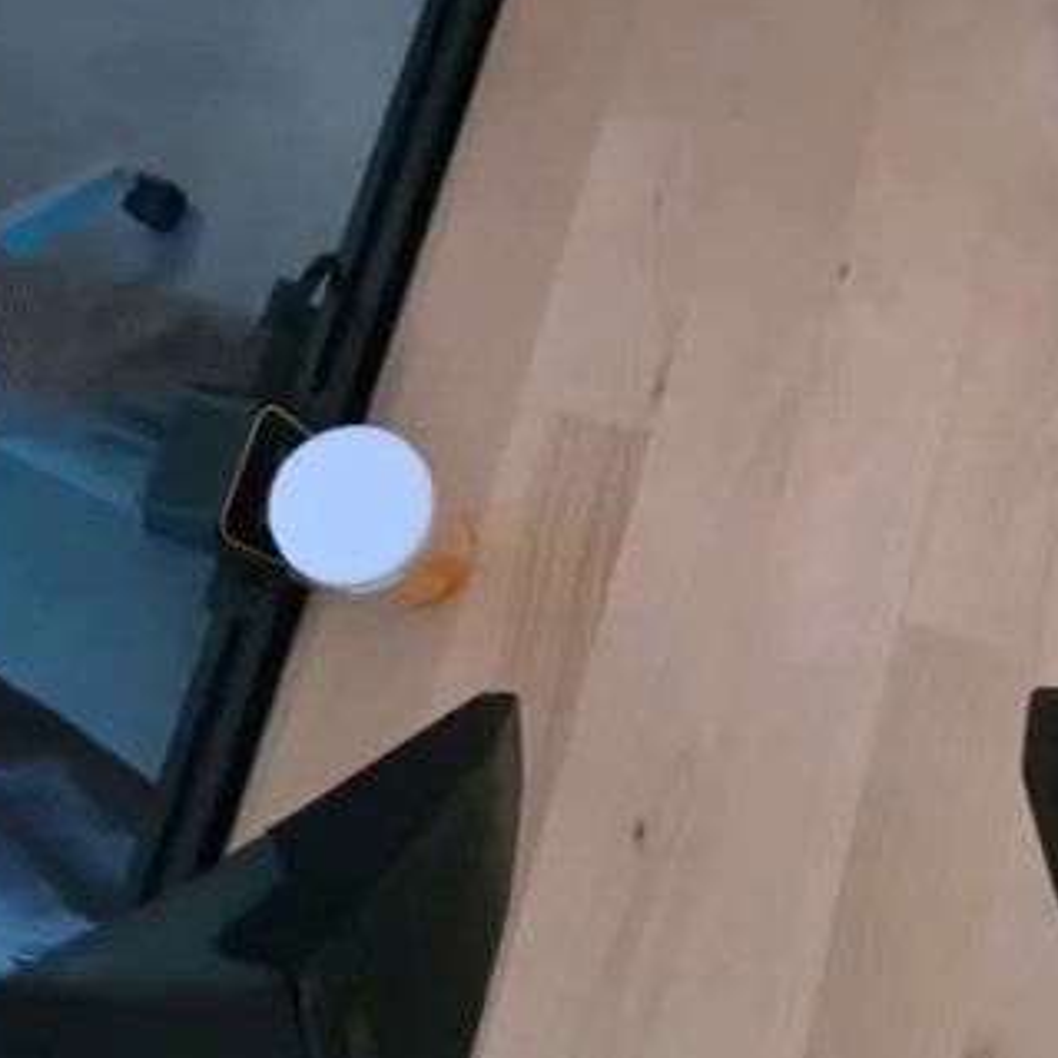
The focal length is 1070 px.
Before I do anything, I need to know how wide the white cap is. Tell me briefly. A grasp on the white cap requires a jaw opening of about 0.045m.
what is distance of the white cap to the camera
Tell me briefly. The range from the camera to the white cap is 0.293m.
